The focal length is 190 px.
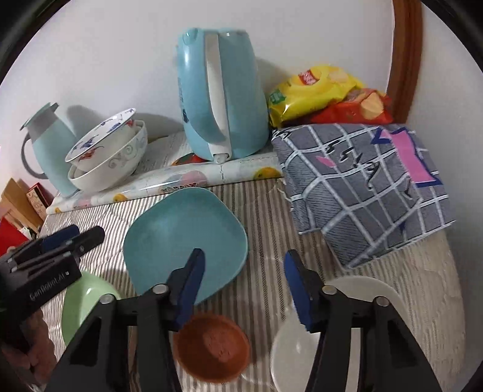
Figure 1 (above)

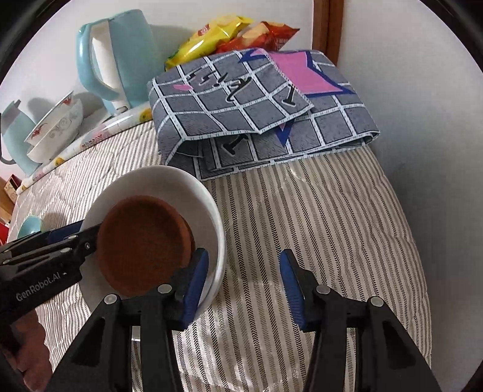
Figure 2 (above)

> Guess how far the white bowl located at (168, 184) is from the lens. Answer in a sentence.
The range from the camera to the white bowl located at (168, 184) is 131 mm.
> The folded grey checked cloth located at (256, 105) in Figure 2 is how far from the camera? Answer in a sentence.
The folded grey checked cloth located at (256, 105) in Figure 2 sits 196 mm from the camera.
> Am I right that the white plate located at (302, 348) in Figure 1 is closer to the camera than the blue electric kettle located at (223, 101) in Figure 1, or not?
yes
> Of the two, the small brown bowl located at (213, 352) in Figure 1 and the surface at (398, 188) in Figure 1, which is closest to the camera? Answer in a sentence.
Of the small brown bowl located at (213, 352) in Figure 1 and the surface at (398, 188) in Figure 1, the camera is closer to the small brown bowl located at (213, 352) in Figure 1.
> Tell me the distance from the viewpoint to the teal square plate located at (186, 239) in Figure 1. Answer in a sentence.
The picture puts the teal square plate located at (186, 239) in Figure 1 at a depth of 219 mm.
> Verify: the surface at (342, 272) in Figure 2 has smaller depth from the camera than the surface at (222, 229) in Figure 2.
no
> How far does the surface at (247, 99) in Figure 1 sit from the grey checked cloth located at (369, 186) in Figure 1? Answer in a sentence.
In the real scene, the grey checked cloth located at (369, 186) in Figure 1 and the surface at (247, 99) in Figure 1 are separated by 198 mm, point to point.
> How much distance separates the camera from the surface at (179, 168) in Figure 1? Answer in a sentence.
The distance from the camera to the surface at (179, 168) in Figure 1 comes out to 277 mm.
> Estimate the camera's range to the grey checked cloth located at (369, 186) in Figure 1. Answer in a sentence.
The z-distance from the camera to the grey checked cloth located at (369, 186) in Figure 1 is 191 mm.
